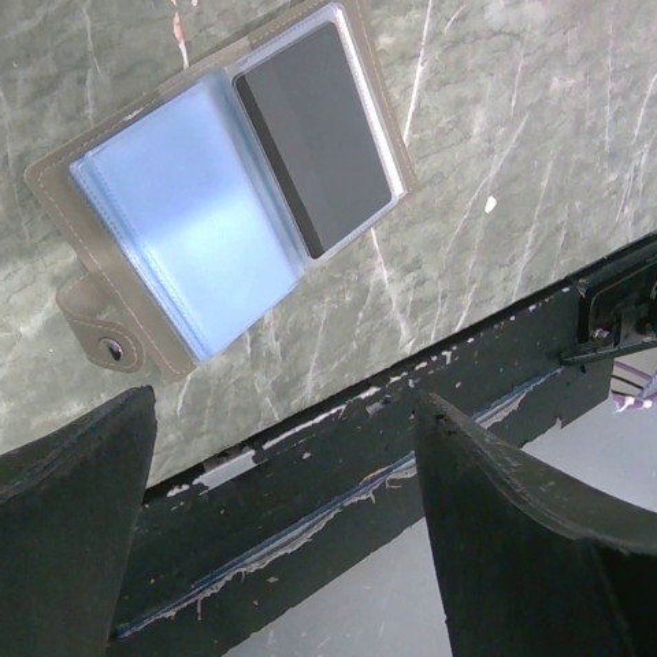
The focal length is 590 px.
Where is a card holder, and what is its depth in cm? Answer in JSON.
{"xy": [225, 184], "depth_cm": 23.4}
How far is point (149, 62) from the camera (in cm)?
21.7
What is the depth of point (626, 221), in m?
0.440
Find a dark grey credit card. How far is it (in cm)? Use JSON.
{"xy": [297, 92], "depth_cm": 24.1}
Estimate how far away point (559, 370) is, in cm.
44.2
